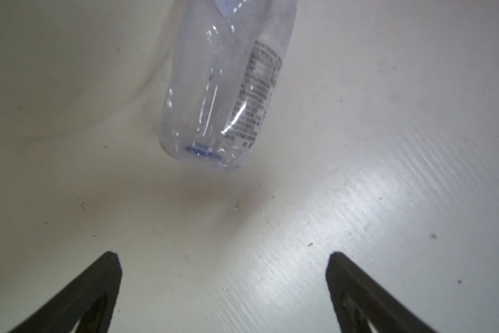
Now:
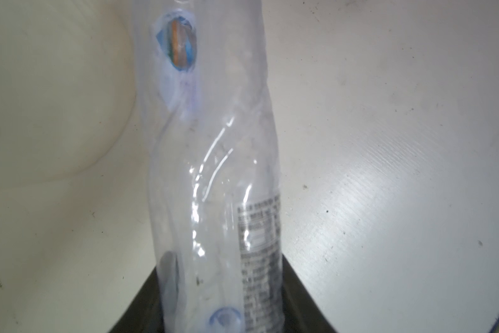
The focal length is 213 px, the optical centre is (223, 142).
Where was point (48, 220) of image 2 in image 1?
[10, 200]
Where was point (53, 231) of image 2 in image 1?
[16, 218]
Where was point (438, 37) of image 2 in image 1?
out of view
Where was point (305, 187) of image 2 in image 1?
[430, 234]
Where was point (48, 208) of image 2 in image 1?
[11, 180]
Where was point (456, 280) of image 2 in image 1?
out of view
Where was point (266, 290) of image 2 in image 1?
moved
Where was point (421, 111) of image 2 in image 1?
out of view
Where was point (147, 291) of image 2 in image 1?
on the gripper
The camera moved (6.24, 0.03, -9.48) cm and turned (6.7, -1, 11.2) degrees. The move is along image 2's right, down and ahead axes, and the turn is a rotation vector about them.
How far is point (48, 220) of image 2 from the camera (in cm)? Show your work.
Same point in image 1: (10, 200)
Lens distortion: small, but non-square pixels can throw off triangulation
Depth by eye ≈ 23.7 cm
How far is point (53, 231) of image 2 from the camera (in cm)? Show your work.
Same point in image 1: (16, 218)
Lens distortion: small, but non-square pixels can throw off triangulation
Depth by eye ≈ 23.6 cm
